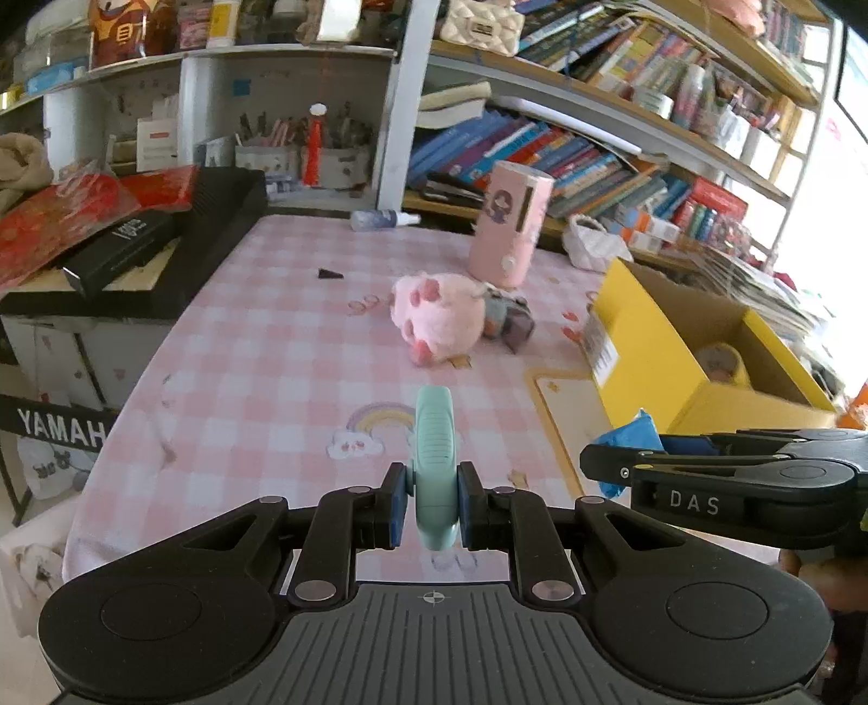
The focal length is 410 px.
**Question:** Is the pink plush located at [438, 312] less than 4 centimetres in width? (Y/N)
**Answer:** N

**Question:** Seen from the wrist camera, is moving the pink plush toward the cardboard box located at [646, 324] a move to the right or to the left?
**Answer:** Right

